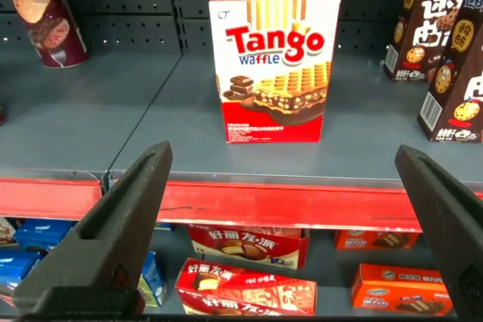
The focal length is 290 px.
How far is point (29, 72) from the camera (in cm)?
41.5
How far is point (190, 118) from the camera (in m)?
0.321
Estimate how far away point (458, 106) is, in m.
0.254
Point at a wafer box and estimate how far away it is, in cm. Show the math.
Position in the image: (274, 72)
Endpoints: (216, 71), (330, 71)
Size in pixels = 330 - 216 = 114 px
Physical size ≈ 9.5 cm
Distance from the camera = focal length × physical size / size in pixels = 290 × 9.5 / 114 = 24.2 cm
